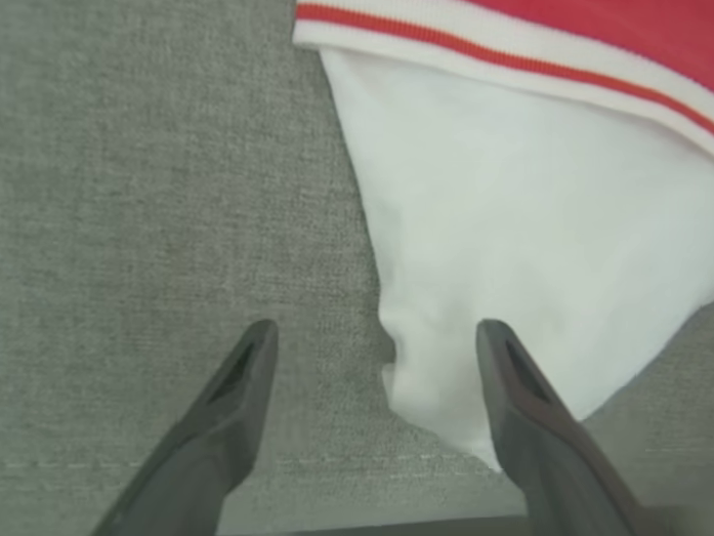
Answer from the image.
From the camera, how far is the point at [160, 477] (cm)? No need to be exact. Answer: 7 centimetres.
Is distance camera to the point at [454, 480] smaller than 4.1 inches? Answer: No.
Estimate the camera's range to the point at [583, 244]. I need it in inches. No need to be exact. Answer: 5 inches.
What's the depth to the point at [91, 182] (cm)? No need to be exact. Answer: 10 centimetres.
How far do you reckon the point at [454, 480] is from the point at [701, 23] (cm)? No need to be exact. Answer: 14 centimetres.
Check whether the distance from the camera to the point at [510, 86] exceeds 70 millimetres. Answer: Yes.
